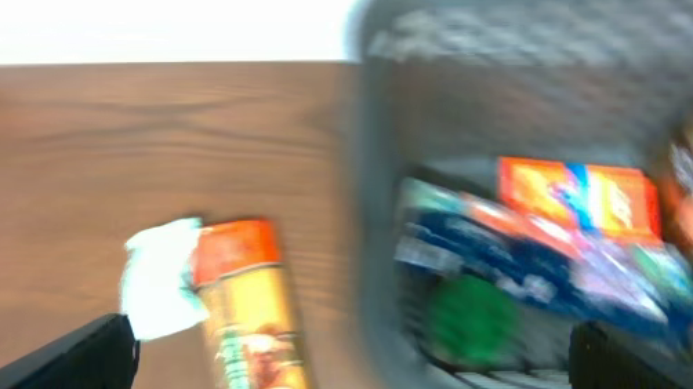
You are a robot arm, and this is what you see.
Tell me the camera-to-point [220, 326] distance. The distance between the lens and point [220, 326] is 459 millimeters.
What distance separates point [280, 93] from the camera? Point [280, 93] has a depth from the camera of 604 millimeters.
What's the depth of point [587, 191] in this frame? The distance between the lens and point [587, 191] is 439 millimeters.
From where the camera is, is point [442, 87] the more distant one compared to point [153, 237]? No
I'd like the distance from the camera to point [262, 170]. Relative to the camera, point [262, 170] sits at a depth of 559 millimeters.
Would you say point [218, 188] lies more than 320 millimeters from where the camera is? Yes
